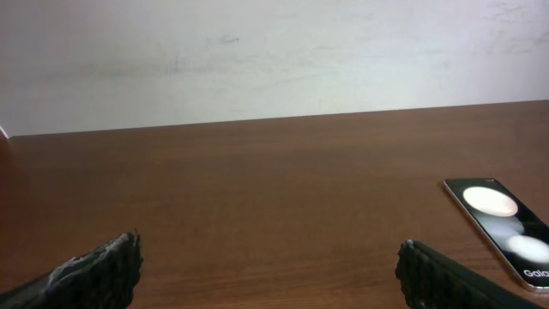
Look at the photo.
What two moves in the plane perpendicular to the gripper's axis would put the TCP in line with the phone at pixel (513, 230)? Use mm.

267 mm to the right, 139 mm down

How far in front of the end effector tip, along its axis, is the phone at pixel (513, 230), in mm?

170 mm

